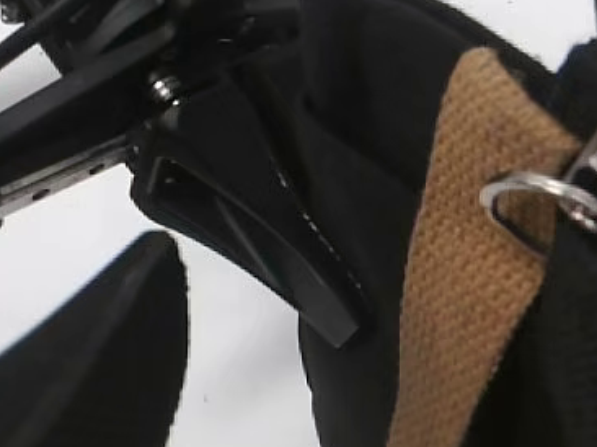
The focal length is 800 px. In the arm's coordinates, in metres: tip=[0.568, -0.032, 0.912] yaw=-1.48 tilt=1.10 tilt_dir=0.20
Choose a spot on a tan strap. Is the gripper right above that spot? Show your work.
Tan strap: at (465, 253)
Going straight down, the gripper lands at: (425, 412)
Gap right in the image ≈ 0.013 m
Gap up in the image ≈ 0.021 m
Image right, in the arm's axes = (cos(yaw), sin(yaw)) = (cos(-1.48), sin(-1.48)) = (0.091, -0.996)
Image up, in the arm's axes = (-sin(yaw), cos(yaw)) = (0.996, 0.091)
Move = gap right * image right + gap up * image up = 0.013 * (0.091, -0.996) + 0.021 * (0.996, 0.091) = (0.022, -0.011) m
Target = tip + move = (0.568, -0.032) + (0.022, -0.011) = (0.590, -0.043) m
Distance to move = sqrt(0.022^2 + (-0.011)^2) = 0.025 m
Lined up (within 0.02 m)? 0.025 >= 0.02, so no
